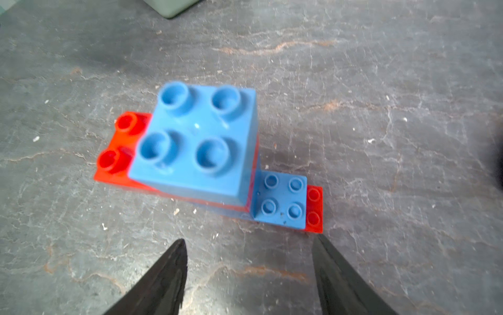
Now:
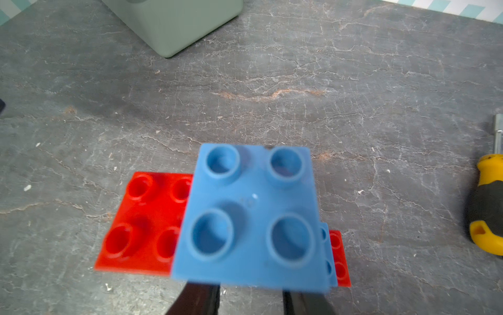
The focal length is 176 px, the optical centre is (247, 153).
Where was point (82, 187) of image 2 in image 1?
[84, 138]
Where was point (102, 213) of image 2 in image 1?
hidden
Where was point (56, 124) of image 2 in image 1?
[63, 83]
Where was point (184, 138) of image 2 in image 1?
hidden
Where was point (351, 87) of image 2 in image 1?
[364, 36]
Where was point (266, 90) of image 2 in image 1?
[269, 43]
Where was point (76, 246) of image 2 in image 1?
[77, 190]
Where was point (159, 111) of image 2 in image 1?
[159, 68]
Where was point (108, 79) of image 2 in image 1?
[112, 41]
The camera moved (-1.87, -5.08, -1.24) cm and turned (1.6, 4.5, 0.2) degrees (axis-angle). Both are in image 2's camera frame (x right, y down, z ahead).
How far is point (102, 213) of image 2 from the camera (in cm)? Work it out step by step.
Match in image 1: hidden, so can't triangulate
Depth ≈ 20.8 cm
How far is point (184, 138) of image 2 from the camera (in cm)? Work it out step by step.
Match in image 1: hidden, so can't triangulate
Depth ≈ 24.7 cm
